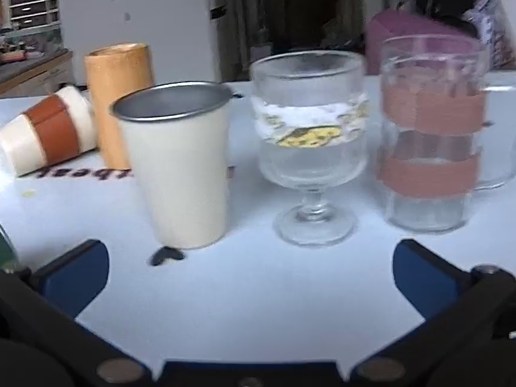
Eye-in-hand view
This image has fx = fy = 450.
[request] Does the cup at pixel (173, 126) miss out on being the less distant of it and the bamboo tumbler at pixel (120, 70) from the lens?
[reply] no
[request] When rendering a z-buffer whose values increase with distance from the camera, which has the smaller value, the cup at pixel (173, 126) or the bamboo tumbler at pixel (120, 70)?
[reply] the cup
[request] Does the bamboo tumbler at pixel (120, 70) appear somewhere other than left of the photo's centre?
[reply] no
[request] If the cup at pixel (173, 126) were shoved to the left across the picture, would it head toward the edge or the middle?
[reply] the edge
